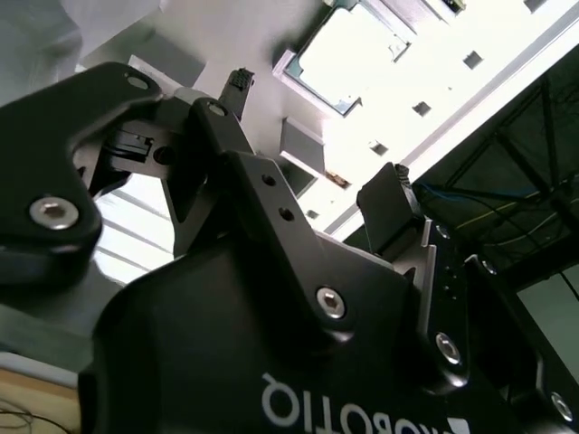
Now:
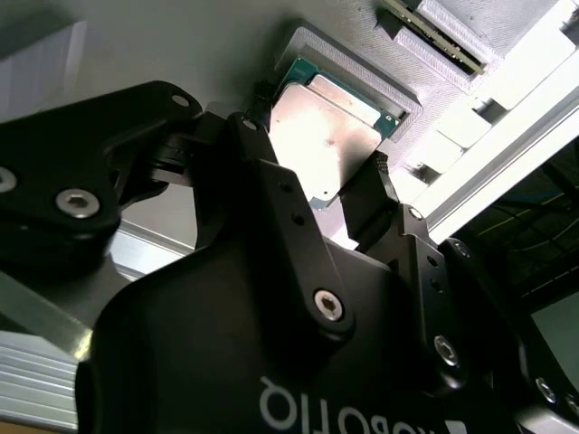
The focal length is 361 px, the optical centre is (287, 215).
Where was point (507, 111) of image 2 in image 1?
[481, 60]
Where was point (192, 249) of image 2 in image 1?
hidden
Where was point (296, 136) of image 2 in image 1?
[331, 62]
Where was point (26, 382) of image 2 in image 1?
hidden
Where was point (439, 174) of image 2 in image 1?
[430, 109]
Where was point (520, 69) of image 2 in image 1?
[493, 26]
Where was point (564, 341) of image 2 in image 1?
hidden
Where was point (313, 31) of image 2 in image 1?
out of view
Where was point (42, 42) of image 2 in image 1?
out of view
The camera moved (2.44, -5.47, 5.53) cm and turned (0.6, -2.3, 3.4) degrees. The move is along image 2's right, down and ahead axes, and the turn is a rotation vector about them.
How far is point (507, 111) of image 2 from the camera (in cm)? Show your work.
In image 1: (481, 60)
Lens distortion: small
With the camera's turn undone = (481, 60) rotated by (-0.6, 2.3, -3.4) degrees = (489, 49)
Shift in y = 49 - 111 = -62 px
Pixels from centre = 49 - 215 = -166 px
Depth = (focal length * move down - pixels from centre * move ahead) / shift = (361 * (-5.47) - (-166) * 5.53) / (-62) = (-1974.67 - (-917.98)) / (-62) = -1056.69 / (-62) = 17.0 cm
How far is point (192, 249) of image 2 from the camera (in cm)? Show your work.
In image 1: hidden, so can't triangulate
Depth ≈ 22.4 cm
